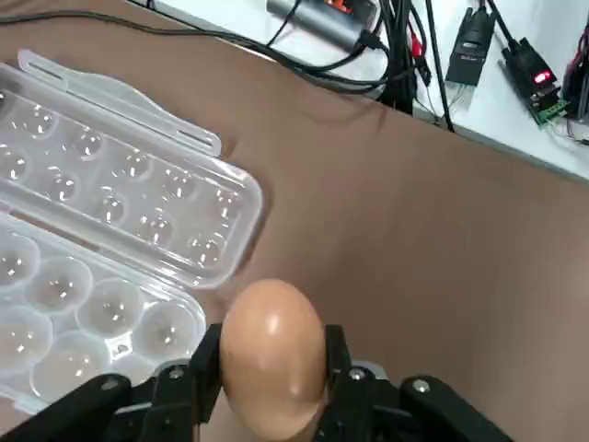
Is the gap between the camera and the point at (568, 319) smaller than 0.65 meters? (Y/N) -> Y
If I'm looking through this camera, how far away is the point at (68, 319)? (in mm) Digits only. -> 287
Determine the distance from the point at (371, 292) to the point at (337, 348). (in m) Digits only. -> 0.215
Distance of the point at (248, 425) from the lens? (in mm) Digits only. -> 131
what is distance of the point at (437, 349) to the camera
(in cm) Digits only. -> 32.9
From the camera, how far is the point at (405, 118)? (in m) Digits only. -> 0.352
